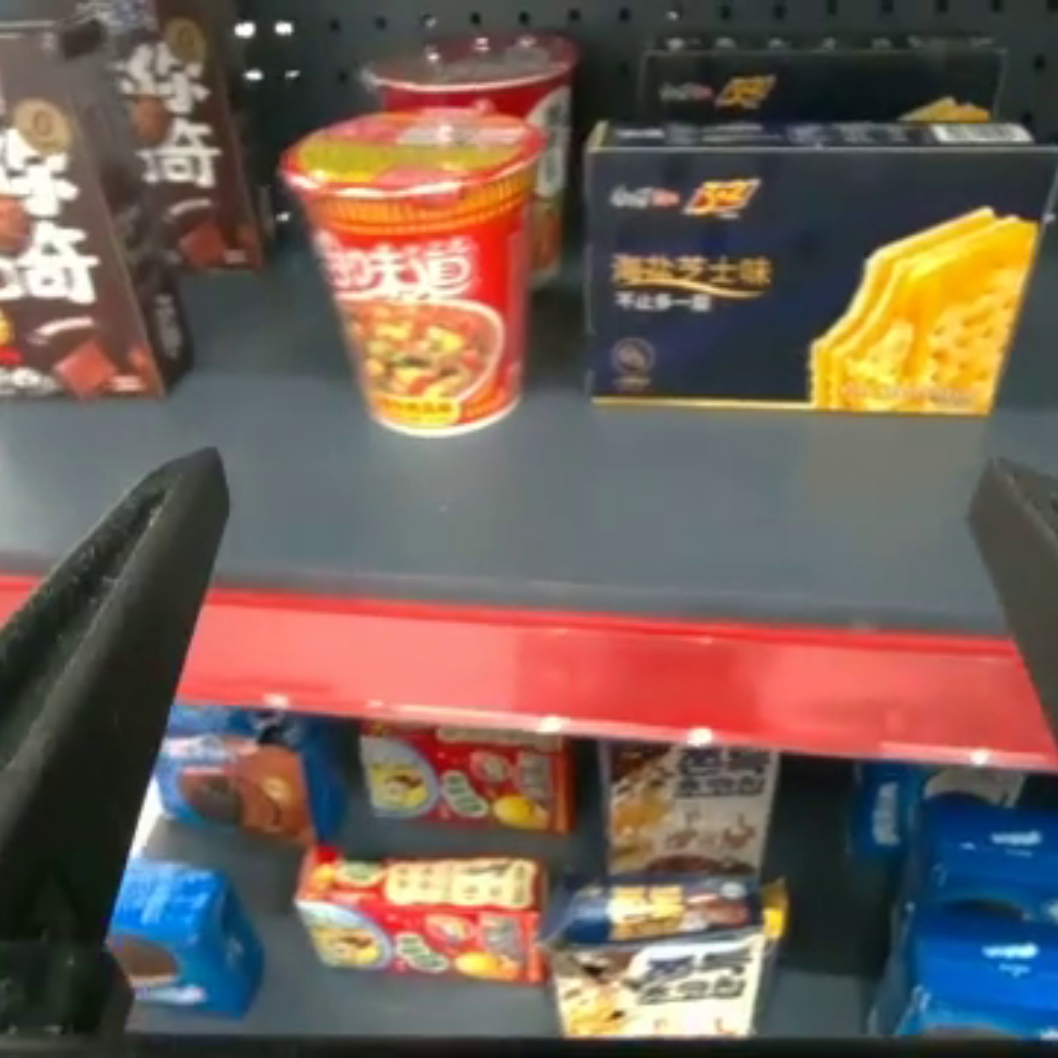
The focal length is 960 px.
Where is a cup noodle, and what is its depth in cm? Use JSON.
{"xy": [421, 265], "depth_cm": 33.1}
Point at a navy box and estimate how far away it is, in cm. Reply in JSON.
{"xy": [818, 280], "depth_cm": 34.9}
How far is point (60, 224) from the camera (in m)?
0.377
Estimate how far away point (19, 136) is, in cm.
35.7
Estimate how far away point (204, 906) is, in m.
0.556
